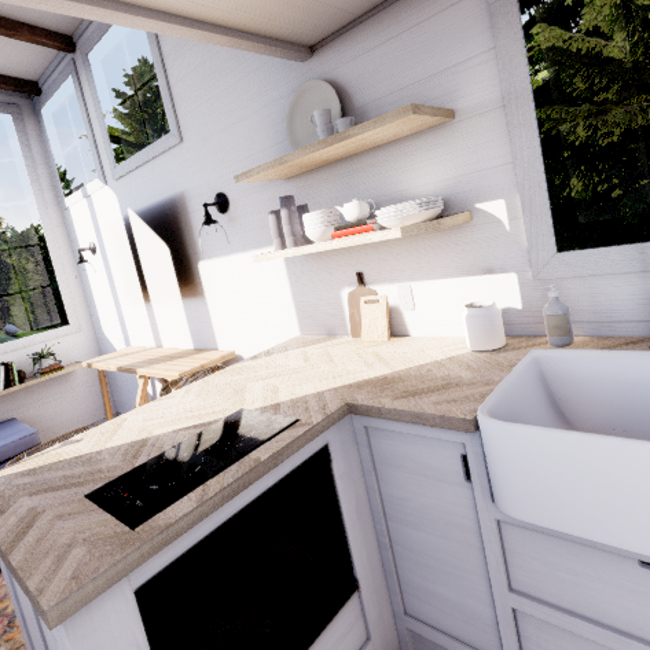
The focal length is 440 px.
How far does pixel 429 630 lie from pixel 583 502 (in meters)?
0.92

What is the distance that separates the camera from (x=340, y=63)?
204 cm

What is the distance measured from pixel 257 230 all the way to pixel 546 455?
212cm

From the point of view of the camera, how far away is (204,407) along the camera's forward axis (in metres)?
1.87

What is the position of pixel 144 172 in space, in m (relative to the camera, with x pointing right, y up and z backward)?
(-1.47, 1.25, -3.44)

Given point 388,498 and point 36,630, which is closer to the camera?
point 36,630

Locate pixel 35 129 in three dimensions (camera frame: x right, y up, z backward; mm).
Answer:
(-3160, 2133, -4523)

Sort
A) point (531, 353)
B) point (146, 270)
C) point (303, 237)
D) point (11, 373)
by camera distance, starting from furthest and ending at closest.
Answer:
1. point (11, 373)
2. point (146, 270)
3. point (303, 237)
4. point (531, 353)

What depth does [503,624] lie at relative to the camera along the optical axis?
1482 mm

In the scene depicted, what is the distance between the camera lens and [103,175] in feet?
12.8

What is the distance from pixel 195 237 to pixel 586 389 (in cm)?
267

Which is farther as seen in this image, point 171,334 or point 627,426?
point 171,334

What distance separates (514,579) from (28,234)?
84877 mm

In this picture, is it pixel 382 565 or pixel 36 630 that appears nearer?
pixel 36 630

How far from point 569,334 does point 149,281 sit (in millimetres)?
3373

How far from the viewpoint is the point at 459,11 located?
5.39 ft

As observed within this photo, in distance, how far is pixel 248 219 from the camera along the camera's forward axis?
2804mm

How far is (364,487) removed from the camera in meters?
1.71

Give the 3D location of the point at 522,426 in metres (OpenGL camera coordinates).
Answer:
(0.50, -0.25, -1.16)

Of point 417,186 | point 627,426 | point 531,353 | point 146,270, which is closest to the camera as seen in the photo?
point 627,426

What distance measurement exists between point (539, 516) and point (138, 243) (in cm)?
365

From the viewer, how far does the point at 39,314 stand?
69967 mm

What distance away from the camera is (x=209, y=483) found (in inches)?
49.6
